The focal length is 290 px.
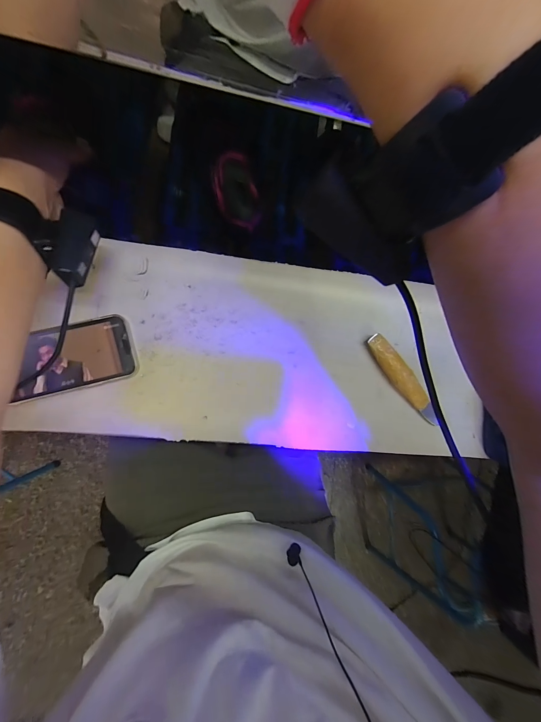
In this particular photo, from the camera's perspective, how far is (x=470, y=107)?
8.7cm

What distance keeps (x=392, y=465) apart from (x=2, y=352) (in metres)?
1.280

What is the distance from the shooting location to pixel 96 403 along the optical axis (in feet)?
1.169

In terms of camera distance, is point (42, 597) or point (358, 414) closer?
point (358, 414)

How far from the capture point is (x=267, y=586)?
31.5cm

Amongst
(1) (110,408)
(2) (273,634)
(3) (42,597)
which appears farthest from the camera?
(3) (42,597)

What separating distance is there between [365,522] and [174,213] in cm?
126.9

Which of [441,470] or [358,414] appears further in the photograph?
[441,470]

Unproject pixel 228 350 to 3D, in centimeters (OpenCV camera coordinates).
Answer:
(-5.8, -1.4, 39.6)

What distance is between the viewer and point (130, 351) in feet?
1.190

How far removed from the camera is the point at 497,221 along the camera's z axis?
0.328ft

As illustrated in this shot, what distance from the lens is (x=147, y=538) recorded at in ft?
1.449

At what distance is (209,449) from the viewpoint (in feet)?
1.827

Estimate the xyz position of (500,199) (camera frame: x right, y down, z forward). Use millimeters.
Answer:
(78, -55, 97)

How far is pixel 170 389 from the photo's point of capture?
382 millimetres

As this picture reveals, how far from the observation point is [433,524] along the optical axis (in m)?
0.851

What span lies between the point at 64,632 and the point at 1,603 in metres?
0.232

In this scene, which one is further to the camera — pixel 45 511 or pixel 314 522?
pixel 45 511

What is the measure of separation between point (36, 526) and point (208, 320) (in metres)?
1.059

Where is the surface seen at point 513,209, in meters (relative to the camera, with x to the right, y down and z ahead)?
(0.082, -0.051, 0.096)

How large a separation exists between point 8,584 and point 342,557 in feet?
3.762

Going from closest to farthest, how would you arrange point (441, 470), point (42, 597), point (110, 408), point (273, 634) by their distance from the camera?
point (273, 634), point (110, 408), point (42, 597), point (441, 470)

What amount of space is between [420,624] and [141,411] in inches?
58.85
